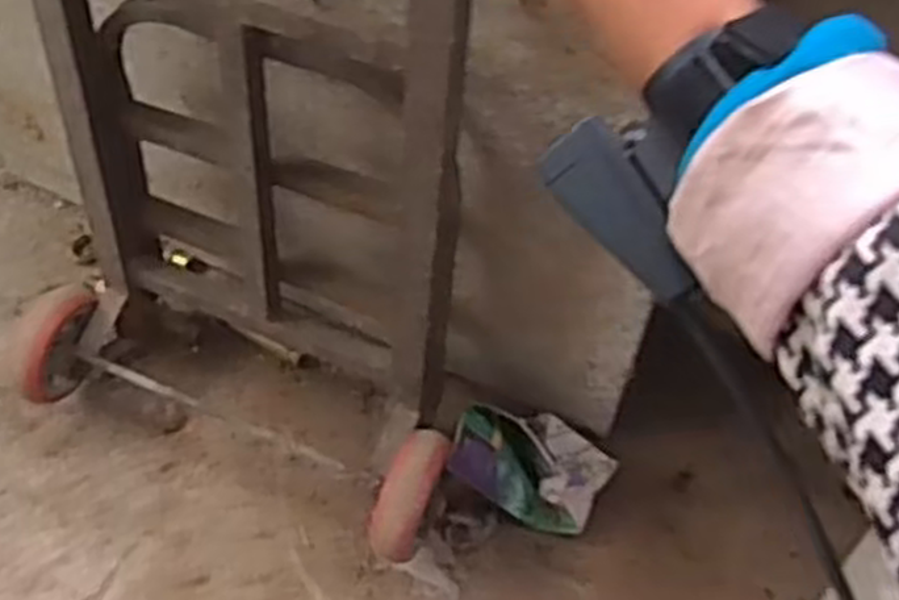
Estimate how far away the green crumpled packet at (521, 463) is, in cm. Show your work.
Edge pixels: (455, 426), (598, 501)
Real size ≈ 12.2 cm
Apparent size = √((598 − 455)² + (501 − 426)²) = 161 px
Focal length ≈ 1020 px
Distance from the camera = focal length × real size / apparent size = 1020 × 12.2 / 161 = 77.3 cm
